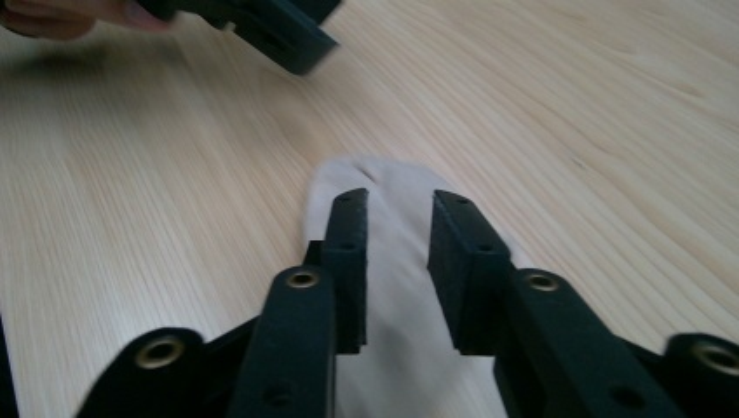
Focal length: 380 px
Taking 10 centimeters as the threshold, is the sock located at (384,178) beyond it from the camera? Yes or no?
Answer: Yes.
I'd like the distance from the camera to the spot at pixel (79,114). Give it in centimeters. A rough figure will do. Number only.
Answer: 19
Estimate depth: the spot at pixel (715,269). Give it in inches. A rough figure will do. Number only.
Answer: 7
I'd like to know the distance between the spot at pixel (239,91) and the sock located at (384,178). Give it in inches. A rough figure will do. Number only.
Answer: 4
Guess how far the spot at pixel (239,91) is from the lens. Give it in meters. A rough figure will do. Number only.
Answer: 0.21
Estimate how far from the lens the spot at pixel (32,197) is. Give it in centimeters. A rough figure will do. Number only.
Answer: 16
